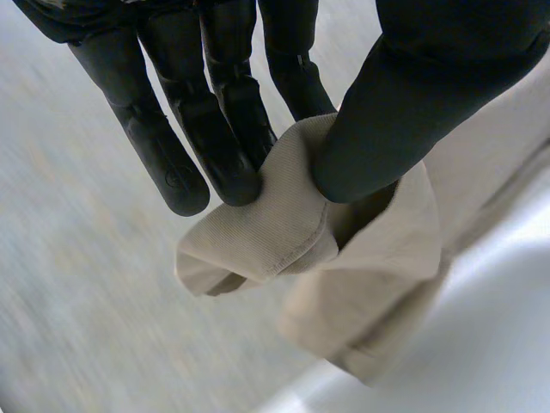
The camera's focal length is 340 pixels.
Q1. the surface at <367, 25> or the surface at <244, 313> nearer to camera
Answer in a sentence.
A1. It's the surface at <244, 313>.

